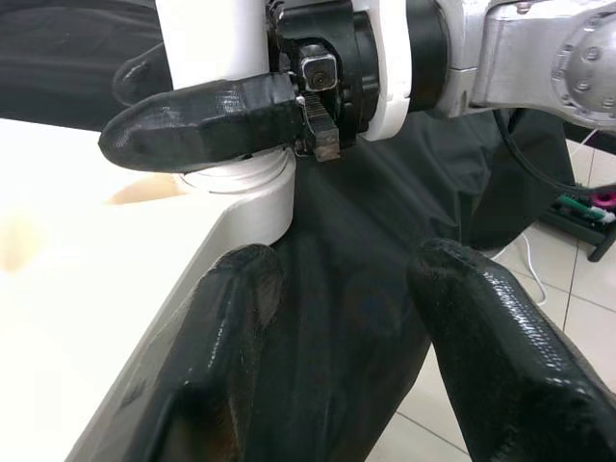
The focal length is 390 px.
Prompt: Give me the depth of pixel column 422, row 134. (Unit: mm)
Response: 270 mm

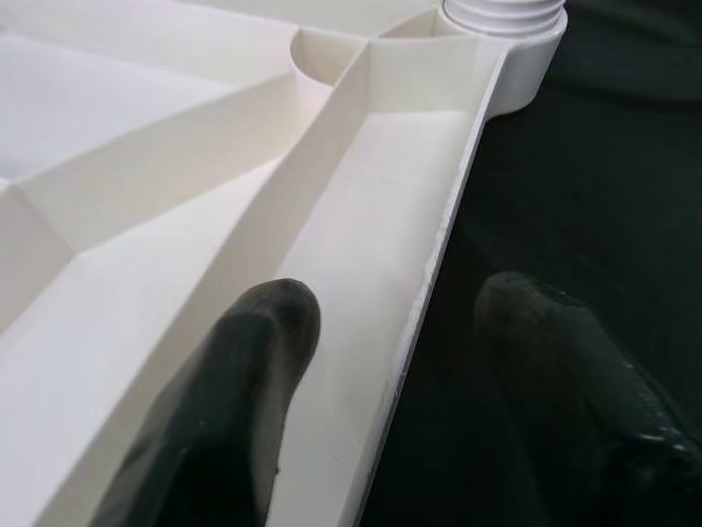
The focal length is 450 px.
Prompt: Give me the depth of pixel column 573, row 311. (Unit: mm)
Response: 74 mm

